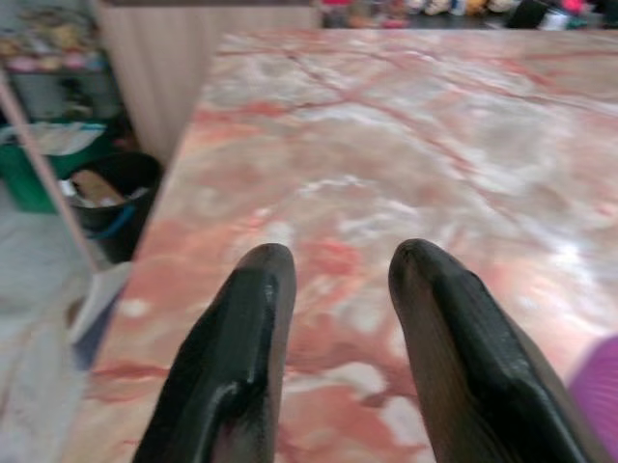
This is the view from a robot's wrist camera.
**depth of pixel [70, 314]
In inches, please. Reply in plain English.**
The distance from the camera to pixel [70, 314] is 40.1 inches.

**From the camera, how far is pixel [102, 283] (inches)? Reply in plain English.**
The distance from the camera to pixel [102, 283] is 39.8 inches.

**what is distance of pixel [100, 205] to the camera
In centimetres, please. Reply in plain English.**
From where the picture was taken, pixel [100, 205] is about 102.0 centimetres away.

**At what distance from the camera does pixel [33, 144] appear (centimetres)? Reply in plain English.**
Pixel [33, 144] is at a depth of 69.6 centimetres.

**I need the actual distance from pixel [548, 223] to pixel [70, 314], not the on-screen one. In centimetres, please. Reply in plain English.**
Measured in 3D, the distance from pixel [548, 223] to pixel [70, 314] is 110.4 centimetres.

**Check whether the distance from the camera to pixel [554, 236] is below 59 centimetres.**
Yes.

